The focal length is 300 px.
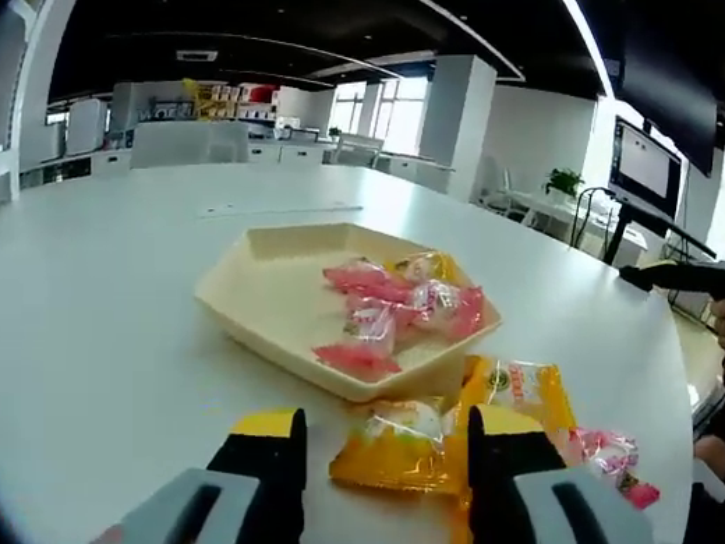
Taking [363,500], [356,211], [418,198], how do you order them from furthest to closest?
[418,198] → [356,211] → [363,500]

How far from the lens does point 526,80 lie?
11.685 feet

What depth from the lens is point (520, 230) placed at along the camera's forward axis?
0.616 m

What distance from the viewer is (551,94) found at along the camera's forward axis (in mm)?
3353

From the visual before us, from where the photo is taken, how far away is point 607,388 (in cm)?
15.9

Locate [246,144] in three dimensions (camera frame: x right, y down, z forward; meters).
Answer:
(-0.435, -0.460, 0.947)

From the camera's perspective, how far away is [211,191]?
50.6 centimetres

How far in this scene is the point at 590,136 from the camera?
303.8cm

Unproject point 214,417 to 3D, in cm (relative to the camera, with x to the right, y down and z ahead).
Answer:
(-7.4, 7.1, 11.8)

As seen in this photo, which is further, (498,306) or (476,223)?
(476,223)

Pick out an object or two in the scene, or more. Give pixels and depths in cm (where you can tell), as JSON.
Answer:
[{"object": "monitor", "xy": [643, 169]}, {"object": "cream hexagonal bowl", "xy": [261, 290], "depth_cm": 22.1}]

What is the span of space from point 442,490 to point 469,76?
439.7 cm

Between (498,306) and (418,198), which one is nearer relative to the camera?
(498,306)

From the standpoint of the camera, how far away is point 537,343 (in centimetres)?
21.2

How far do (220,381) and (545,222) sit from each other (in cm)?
237.6

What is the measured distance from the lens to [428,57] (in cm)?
380.0

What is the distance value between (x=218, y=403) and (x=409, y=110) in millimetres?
5407

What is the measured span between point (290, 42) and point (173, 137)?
459.5 centimetres
